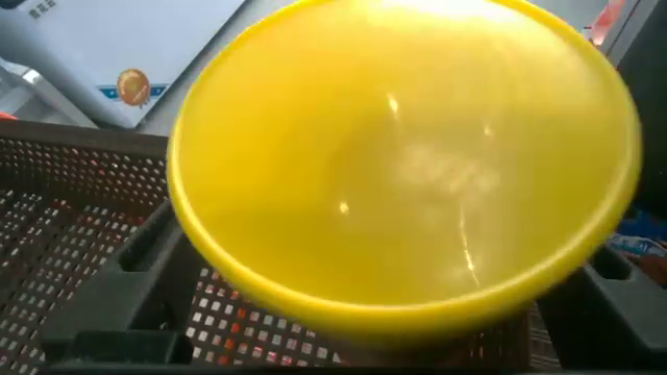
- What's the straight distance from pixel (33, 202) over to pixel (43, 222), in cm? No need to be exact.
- 3 centimetres
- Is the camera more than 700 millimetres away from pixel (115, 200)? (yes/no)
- no
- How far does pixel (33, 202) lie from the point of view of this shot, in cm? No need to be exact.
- 36 centimetres
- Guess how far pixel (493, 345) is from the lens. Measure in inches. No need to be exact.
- 8 inches
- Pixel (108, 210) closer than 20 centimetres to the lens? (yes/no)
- no
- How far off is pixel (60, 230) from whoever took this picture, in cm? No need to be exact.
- 33 centimetres
